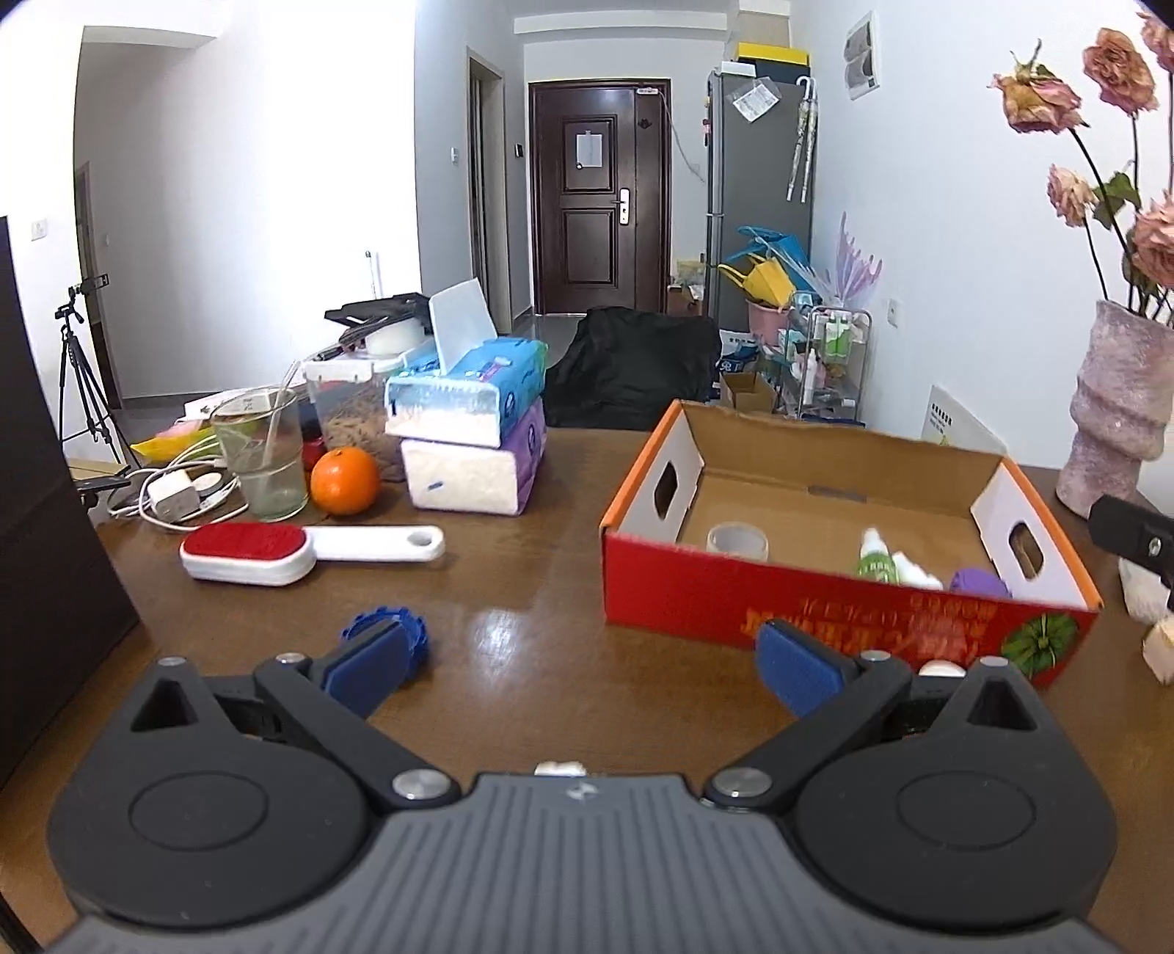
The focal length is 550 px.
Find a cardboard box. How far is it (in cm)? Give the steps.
Pixel: (748, 392)
Edges: (720, 392), (775, 392)
Size in pixels = 775 - 720 = 55 px
Actual size ≈ 23.5 cm
Distance from the camera = focal length * actual size / size in pixels = 550 * 23.5 / 55 = 235.0 cm
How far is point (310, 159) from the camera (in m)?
2.227
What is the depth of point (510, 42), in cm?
326.2
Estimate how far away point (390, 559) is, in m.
0.389
